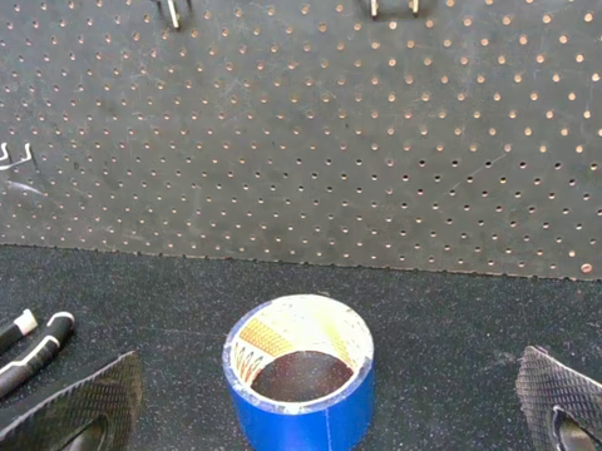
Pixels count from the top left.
Prompt: Horizontal alignment with the tape roll @ <300, 345> requires moving which way, left or right?
Response: Left

Prompt: Estimate the left/right move needed to align the gripper with the pegboard @ <487, 135>.
Response: Right by 11.5 cm

Prompt: How far past the fingertips, in the pointing direction, is the pegboard @ <487, 135>?
Response: 23.7 cm

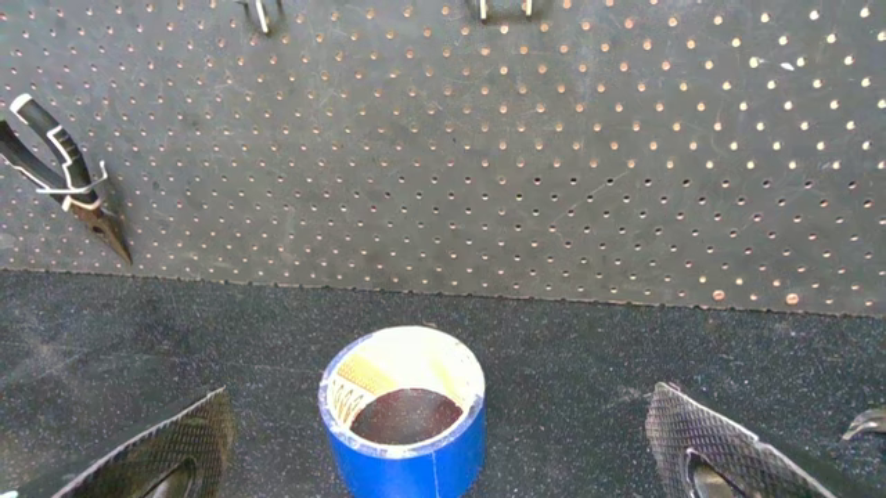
Prompt: Horizontal alignment with the pliers @ <69, 188> requires moving which way, left or right?
Response: Left

Prompt: Estimate the left/right move needed to align the gripper with the dark handle @ <25, 108>.
Response: Left by 30.7 cm

Prompt: How far past the fingertips, in the pointing direction, is the dark handle @ <25, 108>?
Response: 26.0 cm

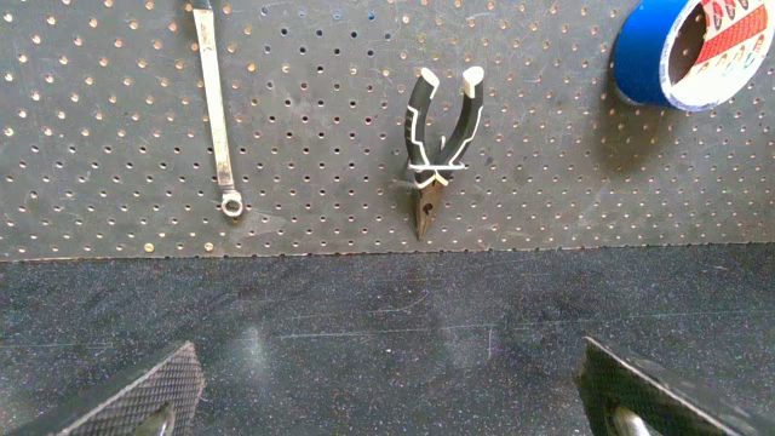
Prompt: Horizontal alignment with the wrench @ <235, 205> requires moving which way, left or right?
Response: Left

Prompt: Estimate the left/right move needed to align the gripper with the pegboard @ <596, 173>.
Response: Right by 19.0 cm

Prompt: How far past the fingertips, in the pointing direction, is the wrench @ <235, 205>?
Response: 23.4 cm

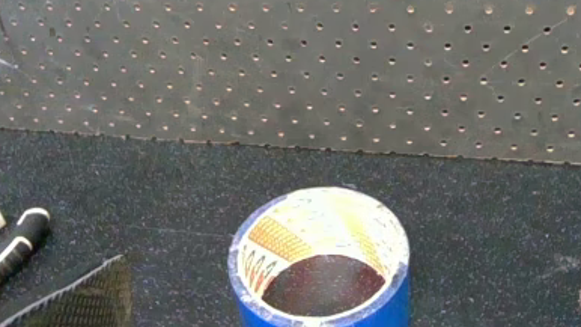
Prompt: Horizontal alignment with the tape roll @ <327, 225> requires moving which way, left or right?
Response: Left

Prompt: How far past the fingertips, in the pointing direction, is the tape roll @ <327, 225>?
Response: 15.0 cm

